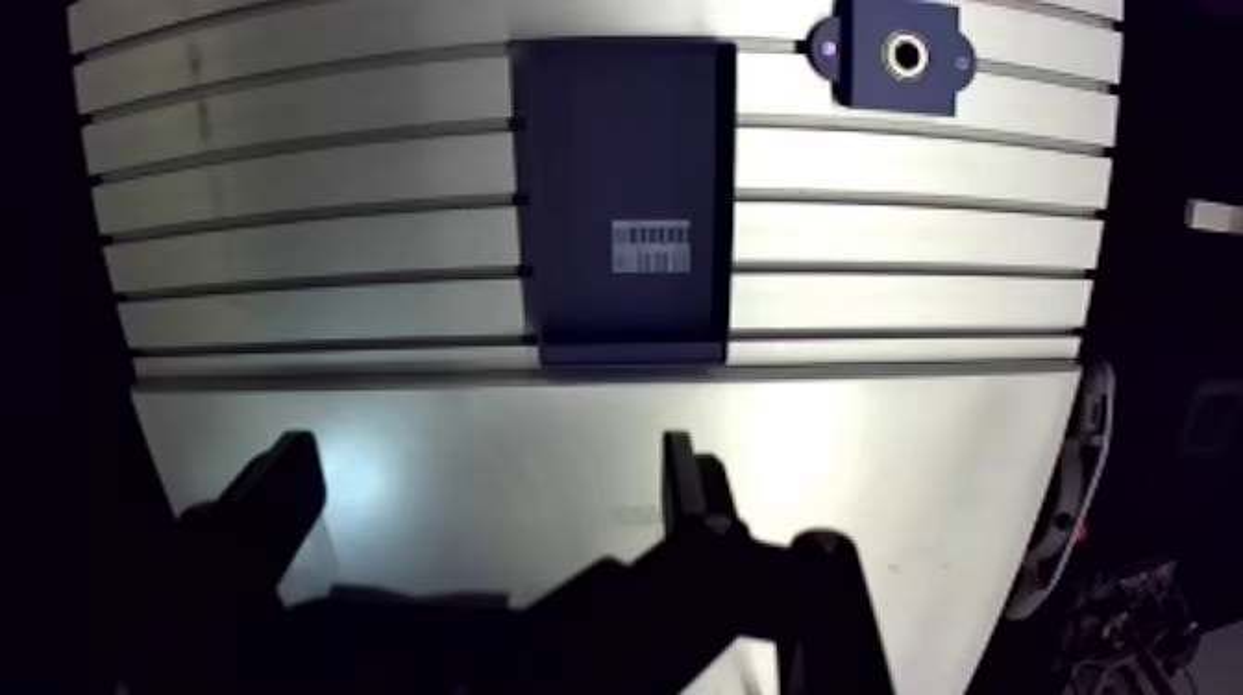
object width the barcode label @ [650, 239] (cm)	3.4
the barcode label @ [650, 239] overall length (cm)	5.0
